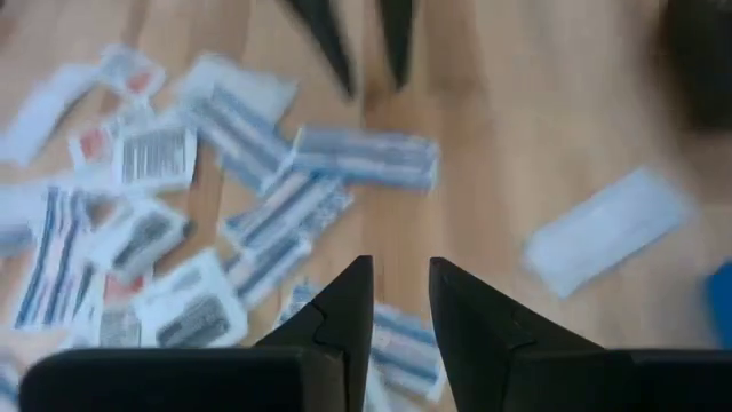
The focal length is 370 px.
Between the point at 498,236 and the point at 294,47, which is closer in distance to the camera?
the point at 498,236

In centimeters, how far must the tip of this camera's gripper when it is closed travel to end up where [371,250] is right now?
9.6

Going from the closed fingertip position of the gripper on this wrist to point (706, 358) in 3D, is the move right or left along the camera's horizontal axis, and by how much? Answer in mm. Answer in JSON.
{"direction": "right", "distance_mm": 22}

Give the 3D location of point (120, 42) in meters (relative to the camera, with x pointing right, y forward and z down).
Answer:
(-0.195, 0.288, -0.129)

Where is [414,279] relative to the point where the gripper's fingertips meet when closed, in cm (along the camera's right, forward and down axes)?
(1.3, 8.7, 2.0)

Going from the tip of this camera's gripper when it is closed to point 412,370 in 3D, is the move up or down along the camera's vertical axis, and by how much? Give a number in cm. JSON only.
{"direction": "down", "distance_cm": 6.0}

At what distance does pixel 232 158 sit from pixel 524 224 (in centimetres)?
17.8

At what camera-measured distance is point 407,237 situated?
0.205 m

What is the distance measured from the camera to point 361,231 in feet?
0.686

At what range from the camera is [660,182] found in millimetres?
203

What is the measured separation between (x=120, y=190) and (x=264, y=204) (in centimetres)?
9.6

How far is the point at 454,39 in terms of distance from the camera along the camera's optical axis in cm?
25.7

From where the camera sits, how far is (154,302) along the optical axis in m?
0.201

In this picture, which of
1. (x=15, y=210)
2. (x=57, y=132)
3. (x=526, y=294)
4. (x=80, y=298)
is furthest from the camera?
(x=57, y=132)

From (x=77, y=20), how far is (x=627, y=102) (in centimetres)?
41.7

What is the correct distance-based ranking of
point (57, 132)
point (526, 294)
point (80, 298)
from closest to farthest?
1. point (526, 294)
2. point (80, 298)
3. point (57, 132)

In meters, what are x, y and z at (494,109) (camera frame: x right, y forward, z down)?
(0.078, 0.231, -0.061)

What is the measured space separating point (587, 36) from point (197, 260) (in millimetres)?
285

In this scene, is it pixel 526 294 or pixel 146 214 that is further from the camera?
pixel 146 214

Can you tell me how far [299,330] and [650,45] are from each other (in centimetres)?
29.0

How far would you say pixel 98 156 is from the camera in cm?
24.5

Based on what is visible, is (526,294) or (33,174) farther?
(33,174)

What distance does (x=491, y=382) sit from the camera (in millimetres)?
66

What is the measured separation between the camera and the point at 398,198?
0.214 m

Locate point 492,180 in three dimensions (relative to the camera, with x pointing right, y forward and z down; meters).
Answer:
(0.071, 0.213, -0.015)

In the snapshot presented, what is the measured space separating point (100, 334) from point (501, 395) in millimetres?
219

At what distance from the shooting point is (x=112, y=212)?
22.8 cm
